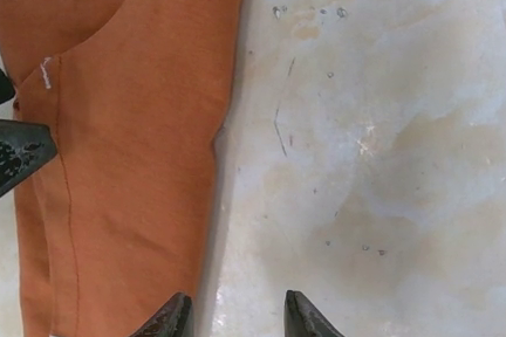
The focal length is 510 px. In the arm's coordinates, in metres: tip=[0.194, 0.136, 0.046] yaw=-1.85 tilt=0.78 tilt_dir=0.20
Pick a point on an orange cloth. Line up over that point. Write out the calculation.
Orange cloth: at (115, 18)
Spot straight below the gripper: (283, 270)
Error right in the picture ≈ -0.061 m
Error up in the picture ≈ 0.089 m
Picture right, in the arm's axes = (cos(yaw), sin(yaw)) = (cos(-1.85), sin(-1.85)) = (-0.276, -0.961)
Picture up, in the arm's axes = (-sin(yaw), cos(yaw)) = (0.961, -0.276)
Move = error right · picture right + error up · picture up = -0.061 · (-0.276, -0.961) + 0.089 · (0.961, -0.276) = (0.102, 0.034) m
Goal = tip + move = (0.194, 0.136) + (0.102, 0.034) = (0.296, 0.170) m
Length of the move = √(0.102² + 0.034²) = 0.108 m
Already lined up (within 0.02 m)? 0.108 ≥ 0.02, so no
